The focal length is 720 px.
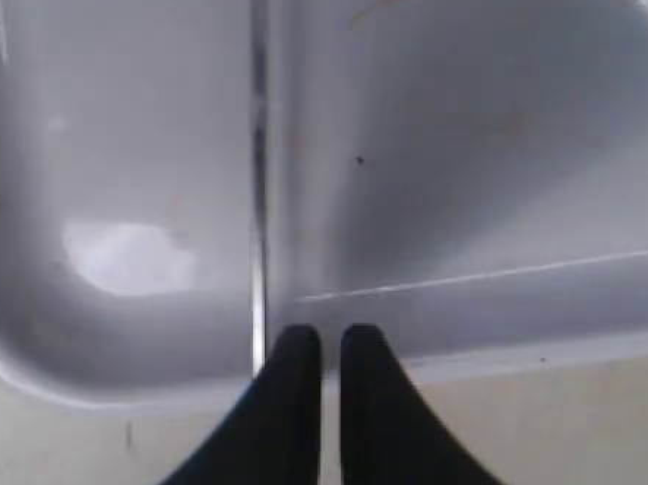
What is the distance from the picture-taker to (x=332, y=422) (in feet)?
0.497

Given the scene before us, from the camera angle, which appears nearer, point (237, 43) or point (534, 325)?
point (237, 43)

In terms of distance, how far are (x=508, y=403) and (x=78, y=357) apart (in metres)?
0.089

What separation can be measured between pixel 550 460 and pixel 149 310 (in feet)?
0.315

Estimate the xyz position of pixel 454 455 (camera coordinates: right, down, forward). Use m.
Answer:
(0.014, 0.023, 0.081)

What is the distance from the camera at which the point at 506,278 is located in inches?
5.62

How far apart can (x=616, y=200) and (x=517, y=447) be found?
0.059 meters

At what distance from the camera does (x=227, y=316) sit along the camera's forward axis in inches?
5.35

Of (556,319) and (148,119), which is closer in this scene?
(148,119)

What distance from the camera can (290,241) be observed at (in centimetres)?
13.3

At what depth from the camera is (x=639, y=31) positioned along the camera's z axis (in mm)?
129

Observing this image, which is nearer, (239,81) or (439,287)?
(239,81)

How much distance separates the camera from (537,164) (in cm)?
13.5

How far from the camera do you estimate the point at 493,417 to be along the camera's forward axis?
15.9 cm

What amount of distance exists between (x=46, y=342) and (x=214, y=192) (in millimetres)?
39

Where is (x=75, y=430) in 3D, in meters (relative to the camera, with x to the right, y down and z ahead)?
(-0.048, 0.036, 0.144)

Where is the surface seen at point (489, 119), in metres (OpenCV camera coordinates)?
(0.030, -0.023, 0.130)

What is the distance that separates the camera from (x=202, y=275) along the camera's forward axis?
13.3 cm

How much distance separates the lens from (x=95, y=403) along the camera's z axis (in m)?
0.132

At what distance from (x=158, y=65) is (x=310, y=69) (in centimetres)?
2.5
